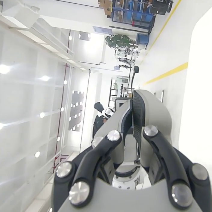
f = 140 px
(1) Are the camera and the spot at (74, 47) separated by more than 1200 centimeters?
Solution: no
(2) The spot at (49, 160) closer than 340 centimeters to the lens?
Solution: no
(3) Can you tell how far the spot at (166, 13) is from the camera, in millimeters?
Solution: 3127 millimeters
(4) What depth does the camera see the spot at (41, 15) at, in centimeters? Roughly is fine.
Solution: 497 centimeters
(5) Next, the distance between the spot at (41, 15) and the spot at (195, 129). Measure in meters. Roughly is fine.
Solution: 6.06 meters
